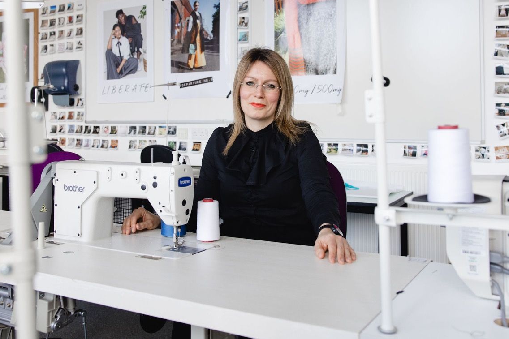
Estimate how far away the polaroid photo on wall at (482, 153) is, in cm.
288.9
